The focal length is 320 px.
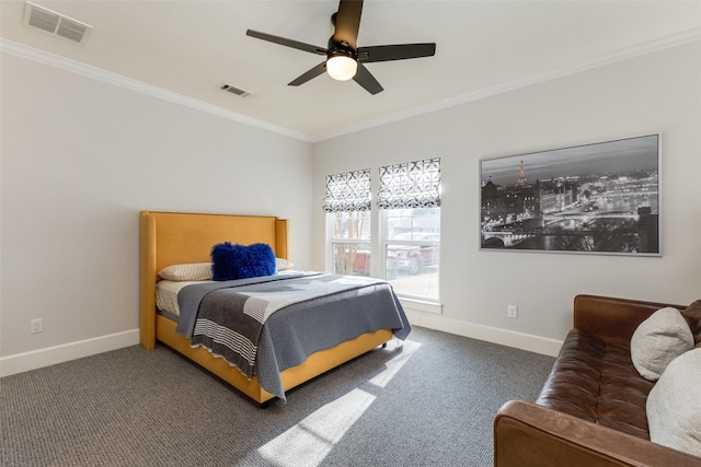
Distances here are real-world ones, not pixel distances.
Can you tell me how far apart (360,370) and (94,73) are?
3.58 m

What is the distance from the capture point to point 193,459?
163 cm

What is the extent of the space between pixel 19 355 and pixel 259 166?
295cm

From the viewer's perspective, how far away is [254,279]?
3.11 meters

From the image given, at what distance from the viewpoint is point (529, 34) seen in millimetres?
2373

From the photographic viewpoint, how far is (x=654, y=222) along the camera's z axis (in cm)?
243

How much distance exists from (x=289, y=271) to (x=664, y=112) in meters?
3.72

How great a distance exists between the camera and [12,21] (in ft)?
7.43

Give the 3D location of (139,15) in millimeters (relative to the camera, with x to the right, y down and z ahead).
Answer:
(-1462, -1512, 2197)

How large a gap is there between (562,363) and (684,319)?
64 cm

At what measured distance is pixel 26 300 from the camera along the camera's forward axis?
262 centimetres

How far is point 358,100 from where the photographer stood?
11.6 ft

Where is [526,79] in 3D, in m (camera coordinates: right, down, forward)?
(1.67, -1.47, 3.02)

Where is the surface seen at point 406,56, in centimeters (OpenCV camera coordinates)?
(37, -115, 206)

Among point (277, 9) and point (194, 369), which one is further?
point (194, 369)

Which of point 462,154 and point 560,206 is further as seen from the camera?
point 462,154

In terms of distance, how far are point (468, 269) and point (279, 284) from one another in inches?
78.6

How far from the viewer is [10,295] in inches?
100

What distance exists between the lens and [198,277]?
10.5 ft

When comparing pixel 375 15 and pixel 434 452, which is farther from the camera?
pixel 375 15

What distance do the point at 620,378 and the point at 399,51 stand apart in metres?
2.23

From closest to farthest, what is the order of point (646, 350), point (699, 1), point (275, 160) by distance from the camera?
point (646, 350) < point (699, 1) < point (275, 160)

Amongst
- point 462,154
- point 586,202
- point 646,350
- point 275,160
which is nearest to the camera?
point 646,350
